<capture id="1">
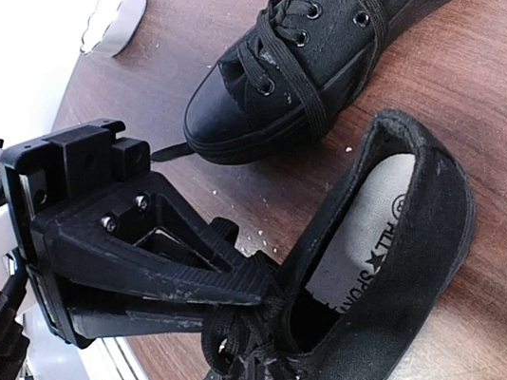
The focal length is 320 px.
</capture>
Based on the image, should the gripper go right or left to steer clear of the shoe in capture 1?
left
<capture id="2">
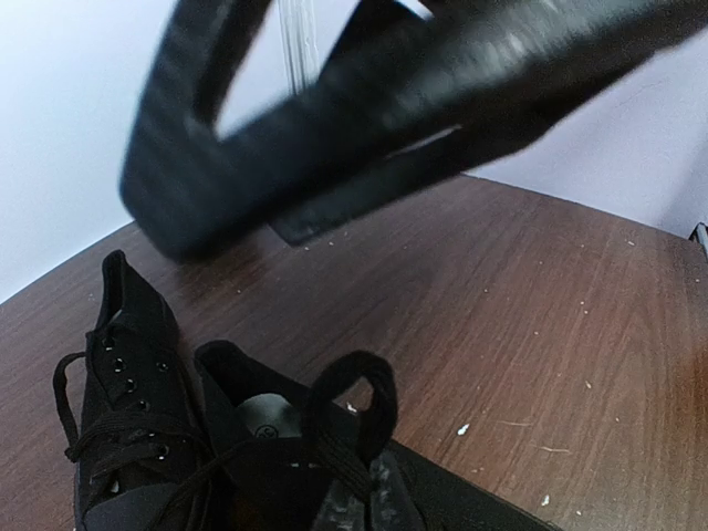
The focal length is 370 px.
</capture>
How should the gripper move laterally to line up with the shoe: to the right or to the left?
left
